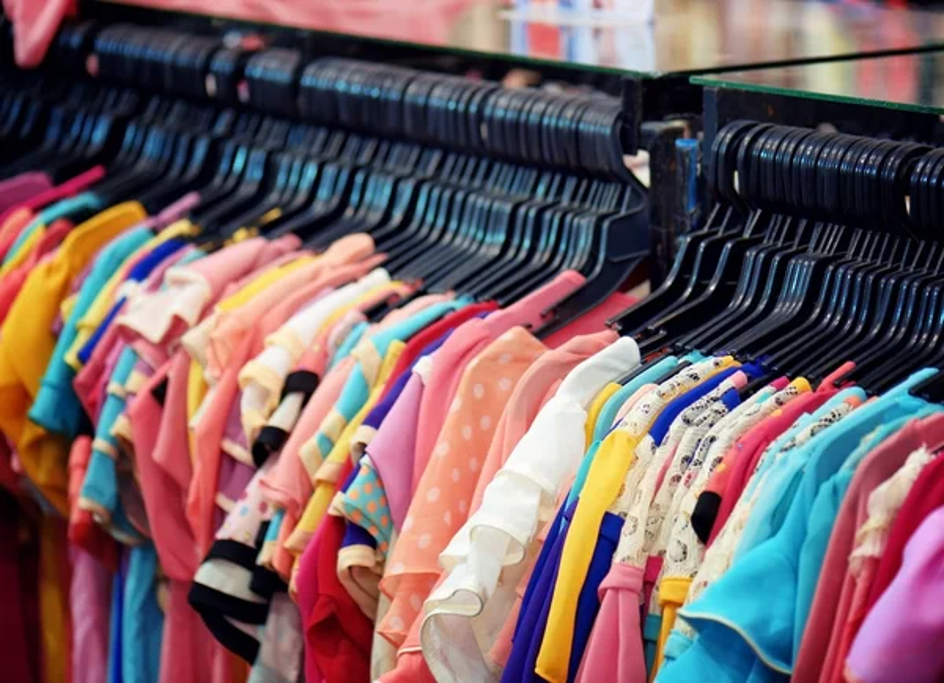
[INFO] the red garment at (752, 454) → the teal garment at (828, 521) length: 0.12 m.
